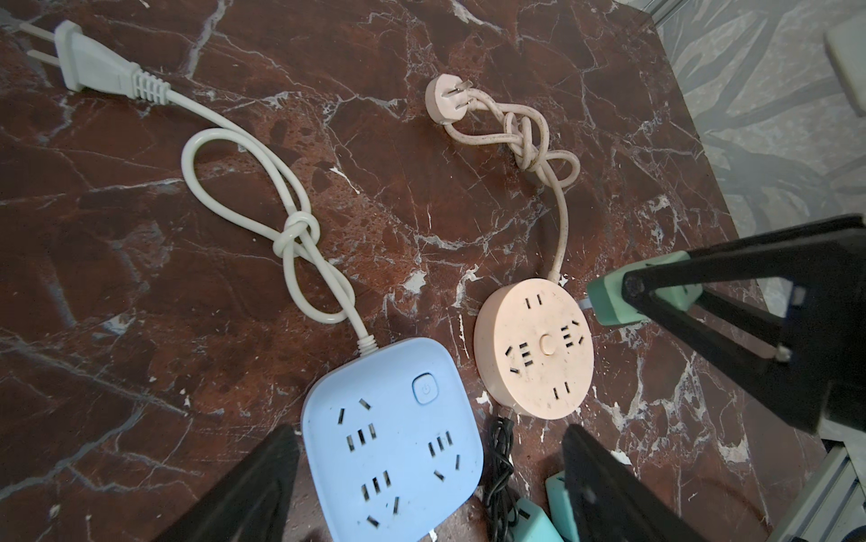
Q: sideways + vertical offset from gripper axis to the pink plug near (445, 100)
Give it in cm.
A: The sideways and vertical offset from the gripper's axis to the pink plug near (445, 100) is 2 cm right and 9 cm up.
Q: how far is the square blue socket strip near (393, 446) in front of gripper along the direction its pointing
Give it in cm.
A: Counting only the direction the gripper points, the square blue socket strip near (393, 446) is ahead of the jaw tips by 5 cm.
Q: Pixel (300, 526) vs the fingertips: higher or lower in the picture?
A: Pixel (300, 526) is lower in the picture.
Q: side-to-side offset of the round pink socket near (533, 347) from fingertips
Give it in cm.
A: Centering the tool tip on the round pink socket near (533, 347) calls for a sideways translation of 8 cm right.
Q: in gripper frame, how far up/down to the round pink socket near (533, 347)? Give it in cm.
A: The up/down move of the end effector in its own frame that lines it up with the round pink socket near (533, 347) is 7 cm down.
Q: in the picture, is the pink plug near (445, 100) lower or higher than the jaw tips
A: The pink plug near (445, 100) is higher in the picture.
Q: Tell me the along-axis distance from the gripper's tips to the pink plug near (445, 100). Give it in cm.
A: In the gripper's forward direction, the gap from the tips to the pink plug near (445, 100) measures 23 cm.
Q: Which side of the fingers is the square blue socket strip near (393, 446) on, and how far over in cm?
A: The lateral move that lines the hand up with the square blue socket strip near (393, 446) is 2 cm left.
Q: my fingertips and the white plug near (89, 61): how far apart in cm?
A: From the fingertips, the distance to the white plug near (89, 61) comes to 25 cm.
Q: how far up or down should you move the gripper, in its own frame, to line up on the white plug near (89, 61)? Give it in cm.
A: For the arm to point straight at the white plug near (89, 61), its up/down shift in gripper coordinates is 11 cm up.
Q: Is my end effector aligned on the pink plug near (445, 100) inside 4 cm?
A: No
